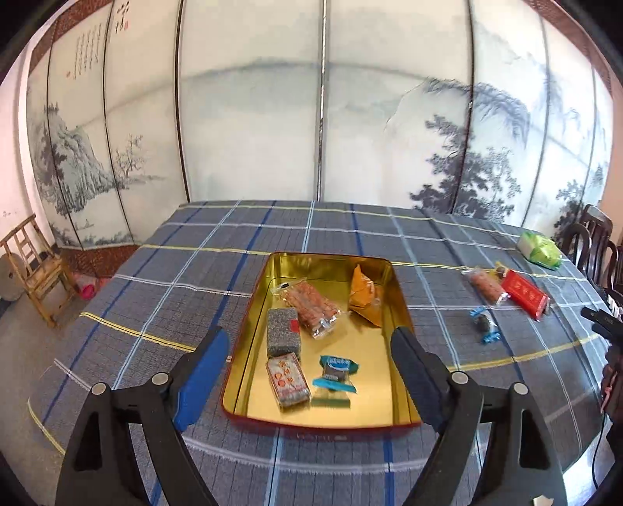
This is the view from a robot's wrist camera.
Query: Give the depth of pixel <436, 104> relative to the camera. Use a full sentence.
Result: Looking through the camera, pixel <436, 104> is about 56.1 cm away.
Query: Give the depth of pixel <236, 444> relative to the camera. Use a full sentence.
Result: Looking through the camera, pixel <236, 444> is about 17.1 cm away.
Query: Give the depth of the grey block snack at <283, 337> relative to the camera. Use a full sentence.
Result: Looking through the camera, the grey block snack at <283, 337> is about 25.0 cm away.
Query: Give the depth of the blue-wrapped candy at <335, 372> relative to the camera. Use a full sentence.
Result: Looking through the camera, the blue-wrapped candy at <335, 372> is about 21.7 cm away.
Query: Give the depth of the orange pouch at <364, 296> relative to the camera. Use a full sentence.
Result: Looking through the camera, the orange pouch at <364, 296> is about 30.2 cm away.
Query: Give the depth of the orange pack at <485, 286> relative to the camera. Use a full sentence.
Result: Looking through the camera, the orange pack at <485, 286> is about 34.4 cm away.
